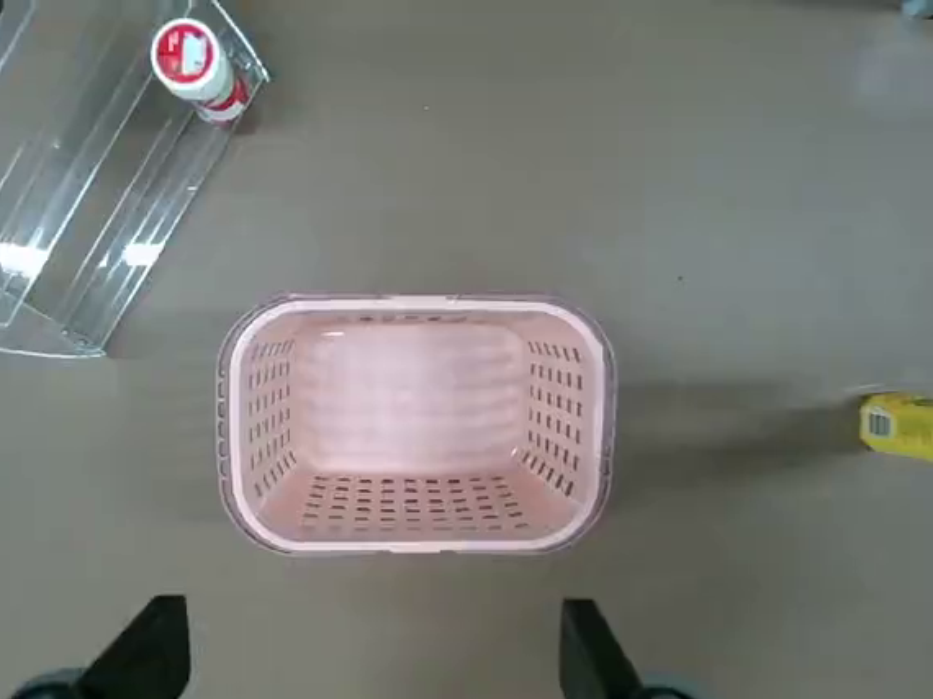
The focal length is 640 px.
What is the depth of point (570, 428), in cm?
53.5
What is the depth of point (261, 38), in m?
0.597
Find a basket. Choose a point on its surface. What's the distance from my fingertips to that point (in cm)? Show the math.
Where the fingertips would meet: pixel (378, 608), depth: about 15.6 cm
Basket: pixel (418, 305), depth: about 47.5 cm
Forward = object depth - fingertip depth = 47.5 - 15.6 = 31.9 cm
Right of the fingertips: about 1.3 cm
Down from the fingertips: about -12.3 cm
Straight-line distance = sqrt(forward^2 + right^2 + down^2) = sqrt(31.9^2 + 1.3^2 + (-12.3)^2) = 34.2 cm
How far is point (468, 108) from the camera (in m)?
0.616
